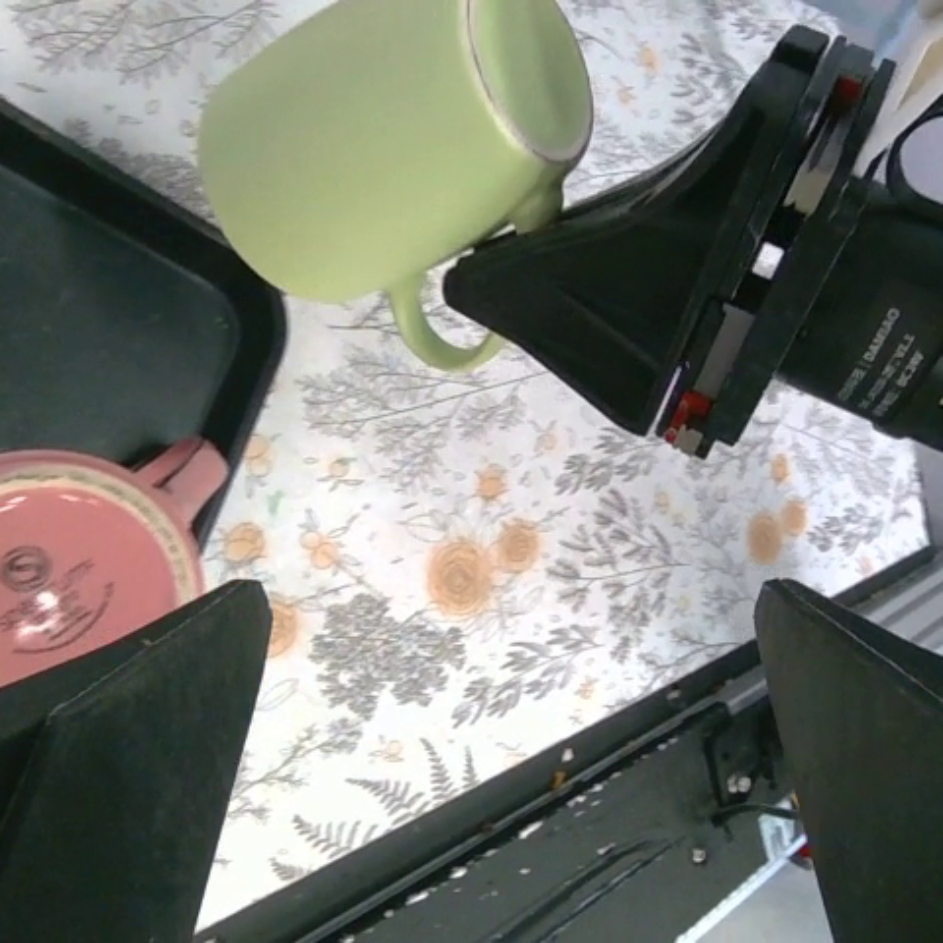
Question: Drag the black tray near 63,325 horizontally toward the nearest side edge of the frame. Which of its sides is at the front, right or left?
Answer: left

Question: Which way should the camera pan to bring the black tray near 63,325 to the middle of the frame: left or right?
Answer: left

